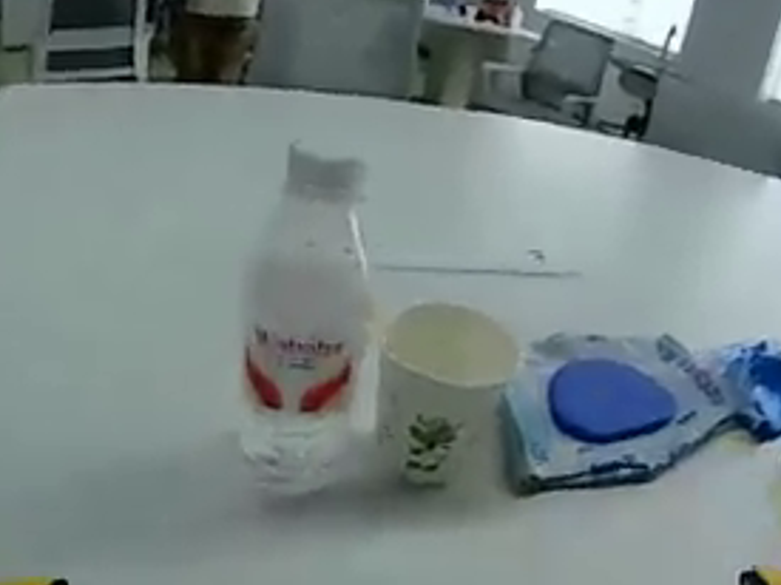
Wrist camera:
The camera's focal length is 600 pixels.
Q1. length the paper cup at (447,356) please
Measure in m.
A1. 0.096

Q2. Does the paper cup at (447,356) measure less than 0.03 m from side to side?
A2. No.

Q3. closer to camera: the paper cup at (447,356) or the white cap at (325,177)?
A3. white cap

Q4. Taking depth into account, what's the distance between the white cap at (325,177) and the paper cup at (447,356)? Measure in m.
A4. 0.141

